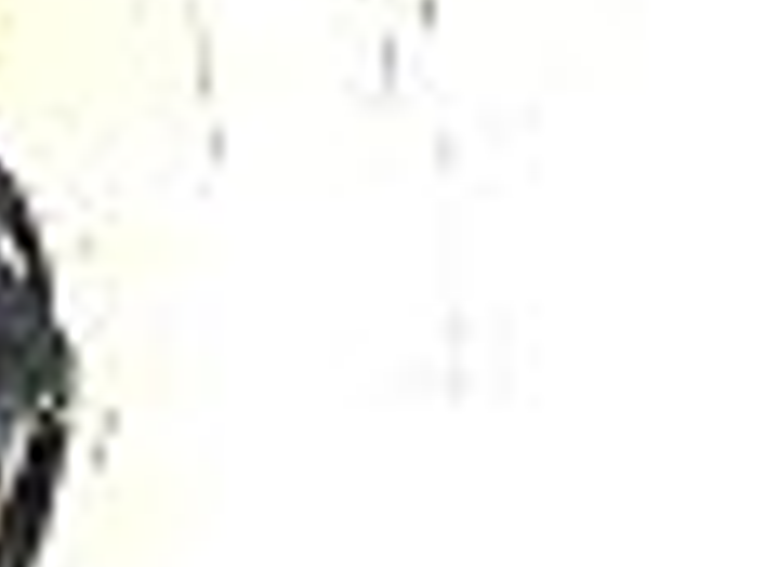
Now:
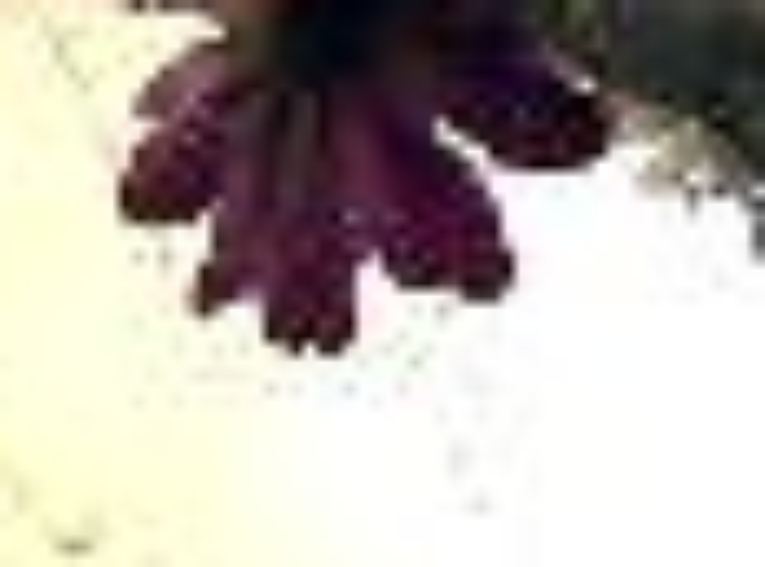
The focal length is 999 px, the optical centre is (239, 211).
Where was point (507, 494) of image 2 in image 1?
[444, 433]
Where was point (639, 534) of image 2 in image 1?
[546, 515]
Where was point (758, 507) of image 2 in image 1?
[657, 531]
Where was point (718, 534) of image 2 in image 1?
[614, 541]
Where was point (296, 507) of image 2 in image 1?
[248, 375]
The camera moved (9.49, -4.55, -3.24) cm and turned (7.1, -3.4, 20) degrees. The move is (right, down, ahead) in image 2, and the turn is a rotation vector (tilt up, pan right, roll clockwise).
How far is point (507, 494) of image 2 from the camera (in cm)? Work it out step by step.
Match in image 1: (444, 433)
Lens distortion: too large to triangulate
Depth by eye ≈ 117.6 cm
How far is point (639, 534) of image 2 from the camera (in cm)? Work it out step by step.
Match in image 1: (546, 515)
Lens distortion: too large to triangulate
Depth by eye ≈ 121.3 cm
